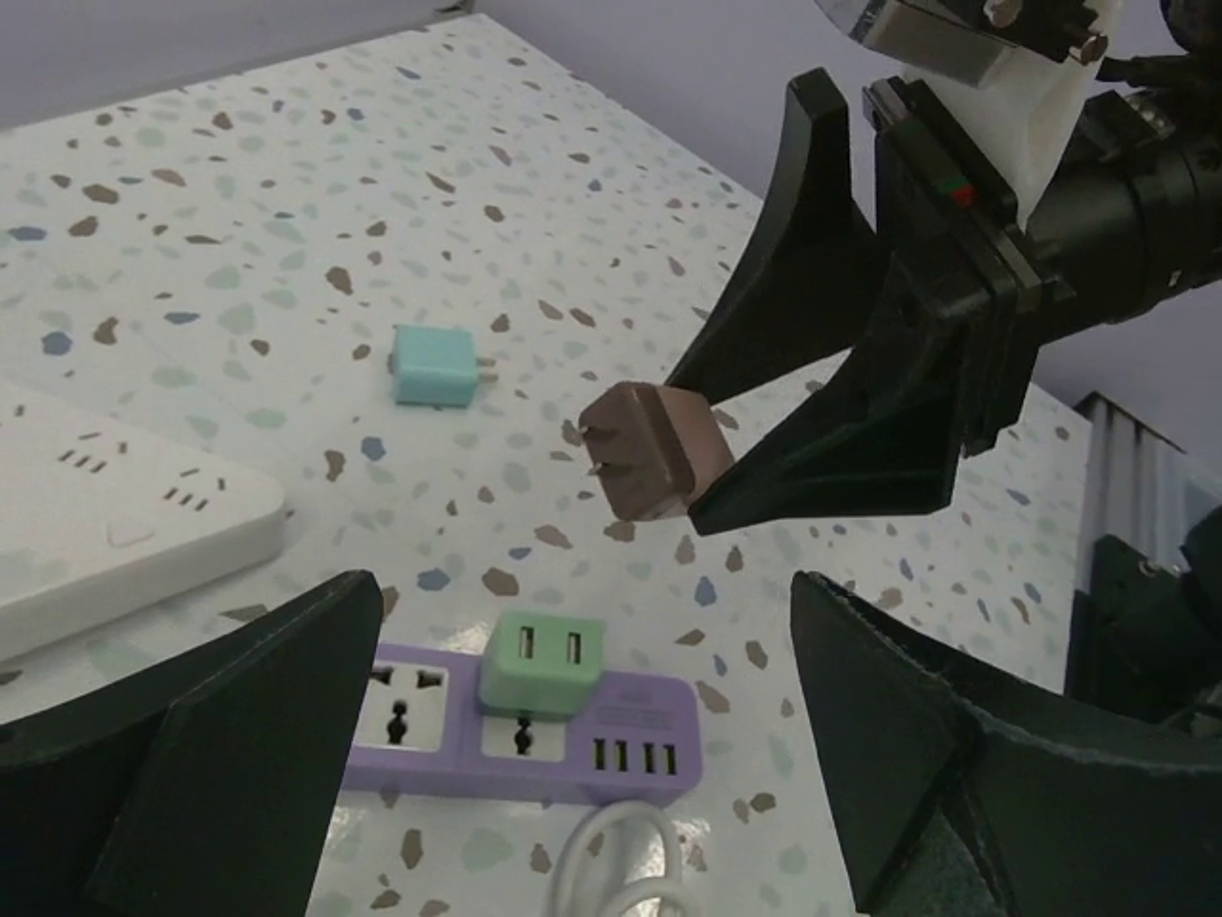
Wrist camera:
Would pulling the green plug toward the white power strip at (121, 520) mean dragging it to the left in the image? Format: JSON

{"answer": "yes"}

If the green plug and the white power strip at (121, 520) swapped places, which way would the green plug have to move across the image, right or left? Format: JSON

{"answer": "left"}

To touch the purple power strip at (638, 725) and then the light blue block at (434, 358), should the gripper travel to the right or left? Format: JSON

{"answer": "left"}

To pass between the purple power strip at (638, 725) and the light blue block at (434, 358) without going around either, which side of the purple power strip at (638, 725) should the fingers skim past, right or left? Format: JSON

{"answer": "left"}

